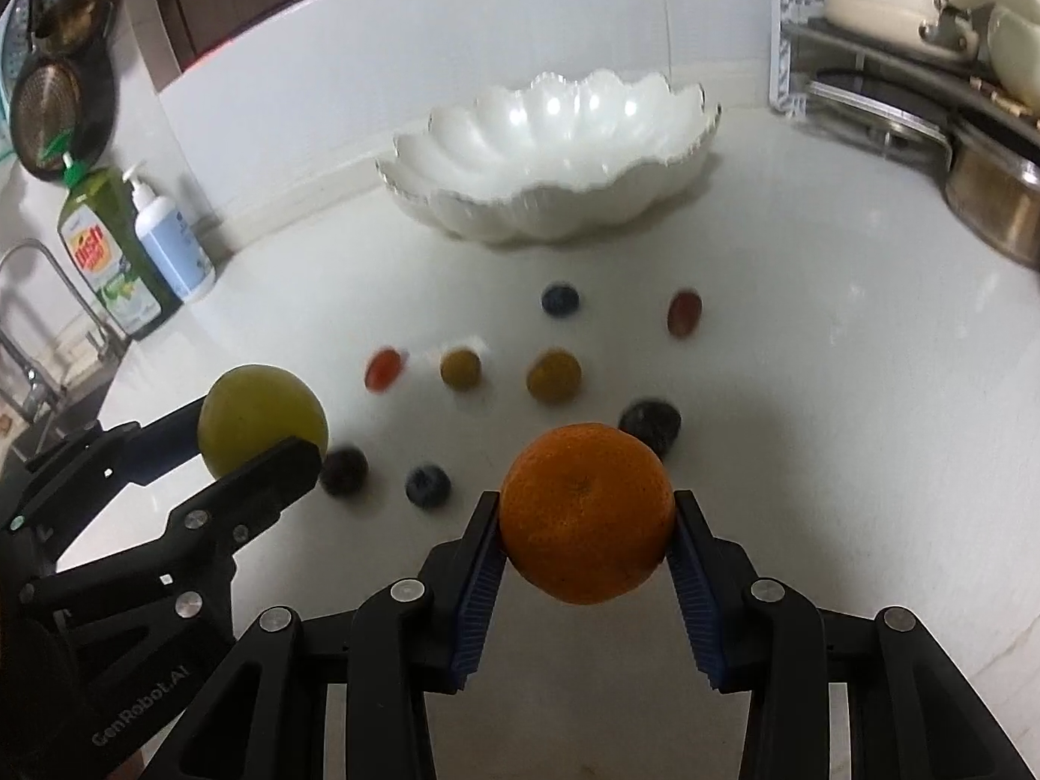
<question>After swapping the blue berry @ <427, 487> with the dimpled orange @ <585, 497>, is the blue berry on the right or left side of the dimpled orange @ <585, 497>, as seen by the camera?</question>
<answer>Right.</answer>
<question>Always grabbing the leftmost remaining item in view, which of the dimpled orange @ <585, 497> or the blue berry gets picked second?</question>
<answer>The dimpled orange.</answer>
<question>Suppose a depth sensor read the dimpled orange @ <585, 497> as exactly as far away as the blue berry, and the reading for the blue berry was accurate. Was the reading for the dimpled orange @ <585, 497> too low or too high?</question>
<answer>Too high.</answer>
